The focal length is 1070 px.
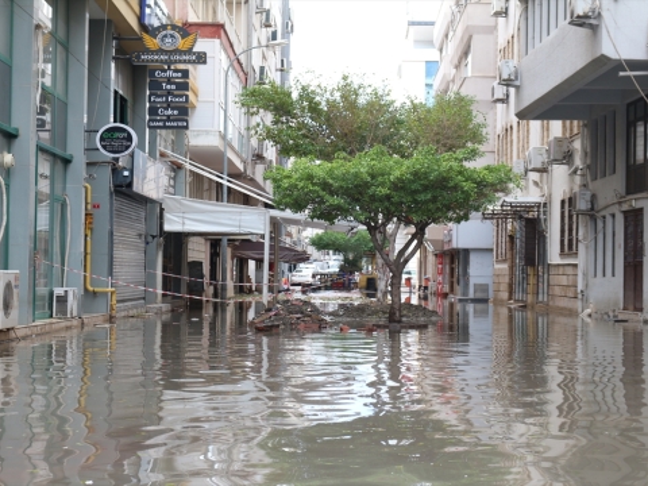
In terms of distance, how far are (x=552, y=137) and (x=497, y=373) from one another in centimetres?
2838

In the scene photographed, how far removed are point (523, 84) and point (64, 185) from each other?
45.3 ft

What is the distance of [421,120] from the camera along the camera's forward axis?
3810 centimetres

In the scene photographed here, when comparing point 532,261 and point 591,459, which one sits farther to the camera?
point 532,261

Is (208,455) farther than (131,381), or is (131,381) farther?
(131,381)

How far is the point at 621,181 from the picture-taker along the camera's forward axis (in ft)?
99.7

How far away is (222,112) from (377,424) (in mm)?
32302

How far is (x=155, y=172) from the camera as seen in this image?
1214 inches

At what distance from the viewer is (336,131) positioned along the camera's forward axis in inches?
1463

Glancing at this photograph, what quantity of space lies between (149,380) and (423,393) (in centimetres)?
305

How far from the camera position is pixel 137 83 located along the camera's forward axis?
3034 cm

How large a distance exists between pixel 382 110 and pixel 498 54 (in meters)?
15.9

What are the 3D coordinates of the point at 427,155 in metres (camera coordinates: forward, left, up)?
(25.27, -2.45, 2.06)

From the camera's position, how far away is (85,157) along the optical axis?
2517 centimetres

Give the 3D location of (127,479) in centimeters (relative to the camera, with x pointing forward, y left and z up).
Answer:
(591, 108, -131)

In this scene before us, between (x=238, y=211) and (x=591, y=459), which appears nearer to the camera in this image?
(x=591, y=459)

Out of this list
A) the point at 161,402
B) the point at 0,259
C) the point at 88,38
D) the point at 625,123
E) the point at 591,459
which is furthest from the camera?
the point at 625,123

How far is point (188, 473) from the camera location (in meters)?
6.11

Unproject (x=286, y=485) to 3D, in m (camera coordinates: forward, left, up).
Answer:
(5.78, 0.20, -1.31)

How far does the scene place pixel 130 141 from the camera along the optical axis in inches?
938

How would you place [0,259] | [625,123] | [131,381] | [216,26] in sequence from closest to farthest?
[131,381], [0,259], [625,123], [216,26]

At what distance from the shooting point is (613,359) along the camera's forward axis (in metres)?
14.9

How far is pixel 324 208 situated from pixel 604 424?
18145 millimetres
